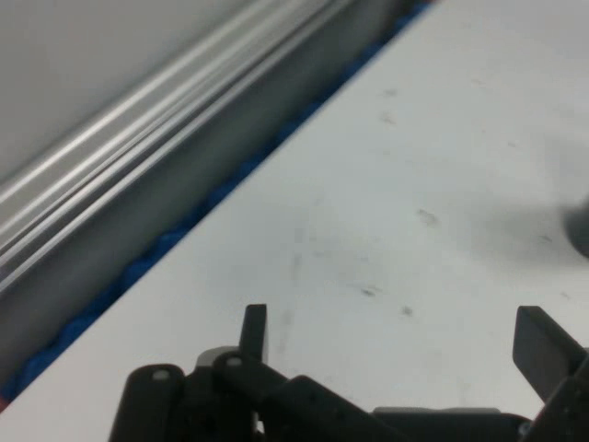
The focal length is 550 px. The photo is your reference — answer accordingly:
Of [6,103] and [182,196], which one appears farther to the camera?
[182,196]

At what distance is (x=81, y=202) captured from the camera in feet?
1.708

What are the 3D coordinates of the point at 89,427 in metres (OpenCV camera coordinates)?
(-0.143, 0.145, 0.392)

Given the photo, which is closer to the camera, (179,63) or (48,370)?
(48,370)

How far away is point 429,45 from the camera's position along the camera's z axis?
0.614m

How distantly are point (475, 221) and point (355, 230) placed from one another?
0.358ft

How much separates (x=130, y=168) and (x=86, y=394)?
0.234 meters

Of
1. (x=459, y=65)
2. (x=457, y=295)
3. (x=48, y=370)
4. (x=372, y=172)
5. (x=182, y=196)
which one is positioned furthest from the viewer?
(x=182, y=196)

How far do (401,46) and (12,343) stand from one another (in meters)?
0.516

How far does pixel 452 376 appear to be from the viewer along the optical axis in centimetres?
42.7

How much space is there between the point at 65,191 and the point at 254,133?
0.313 meters

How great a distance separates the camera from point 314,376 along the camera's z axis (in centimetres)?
41.9

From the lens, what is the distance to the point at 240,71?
2.068ft

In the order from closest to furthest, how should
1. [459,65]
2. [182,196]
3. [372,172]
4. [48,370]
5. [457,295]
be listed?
[48,370], [457,295], [372,172], [459,65], [182,196]

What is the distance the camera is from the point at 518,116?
1.862 ft

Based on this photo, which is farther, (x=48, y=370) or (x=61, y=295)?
(x=61, y=295)

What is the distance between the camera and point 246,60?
632 mm

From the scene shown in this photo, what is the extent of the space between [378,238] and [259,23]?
12.66 inches

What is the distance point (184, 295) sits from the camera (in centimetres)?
44.7

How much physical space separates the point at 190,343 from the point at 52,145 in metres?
0.248

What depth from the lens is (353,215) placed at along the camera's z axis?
1.628ft

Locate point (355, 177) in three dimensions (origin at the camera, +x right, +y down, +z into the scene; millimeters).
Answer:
(57, -41, 518)

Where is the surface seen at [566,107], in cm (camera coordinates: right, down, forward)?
(27.9, -11.7, 57.7)
